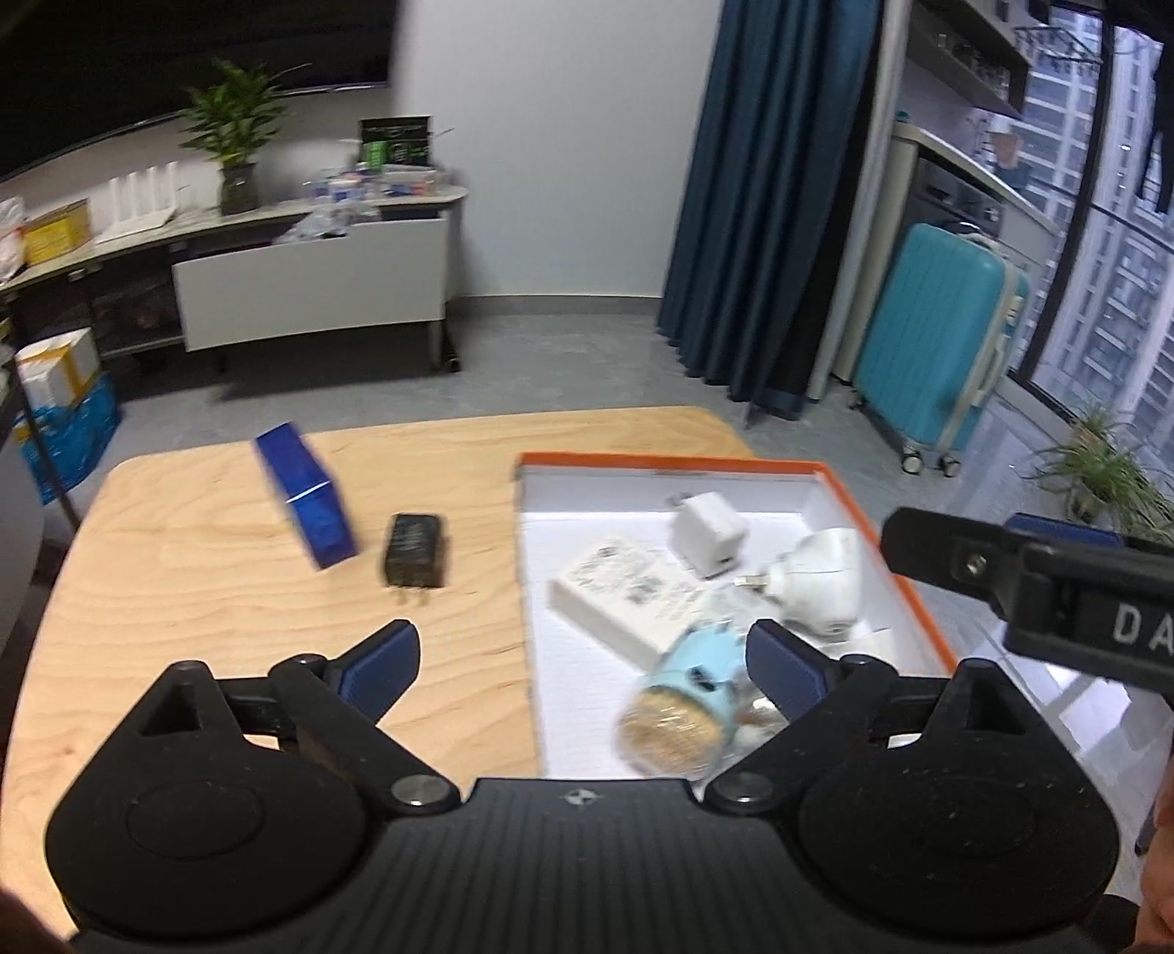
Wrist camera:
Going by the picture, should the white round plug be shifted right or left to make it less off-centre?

left

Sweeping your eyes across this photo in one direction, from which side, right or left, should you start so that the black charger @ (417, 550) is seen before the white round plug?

left

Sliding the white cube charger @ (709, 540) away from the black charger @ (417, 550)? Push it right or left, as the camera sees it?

right

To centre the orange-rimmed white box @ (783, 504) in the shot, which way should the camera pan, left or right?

right

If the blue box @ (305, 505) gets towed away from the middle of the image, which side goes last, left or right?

right

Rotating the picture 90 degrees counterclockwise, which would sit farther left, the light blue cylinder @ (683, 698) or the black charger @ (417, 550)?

the black charger

